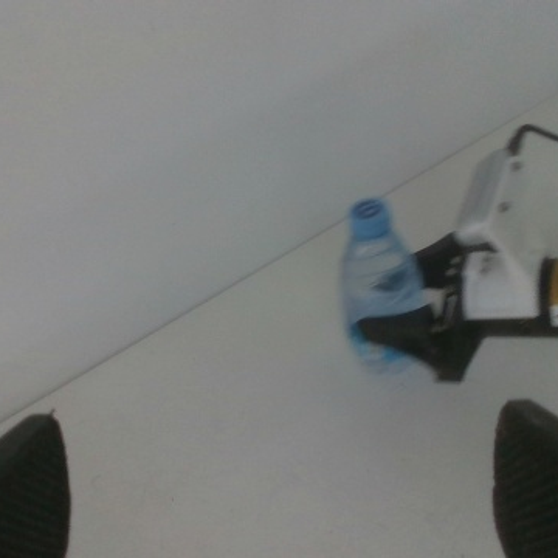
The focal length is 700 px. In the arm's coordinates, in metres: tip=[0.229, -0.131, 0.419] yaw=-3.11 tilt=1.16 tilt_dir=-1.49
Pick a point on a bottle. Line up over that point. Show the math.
Bottle: at (378, 272)
Spot straight below the gripper: below the image
Error right in the image ≈ 0.050 m
Error up in the image ≈ 0.304 m
Image right, in the arm's axes = (cos(yaw), sin(yaw)) = (cos(-3.11), sin(-3.11)) = (-1.000, -0.032)
Image up, in the arm's axes = (-sin(yaw), cos(yaw)) = (0.032, -1.000)
Move = error right × image right + error up × image up = 0.050 × (-1.000, -0.032) + 0.304 × (0.032, -1.000) = (-0.040, -0.306) m
New position = tip + move = (0.229, -0.131) + (-0.040, -0.306) = (0.189, -0.437) m
Distance to move = √((-0.040)² + (-0.306)²) = 0.309 m
Lined up before moving (within 0.02 m)? 0.309 ≥ 0.02, so no
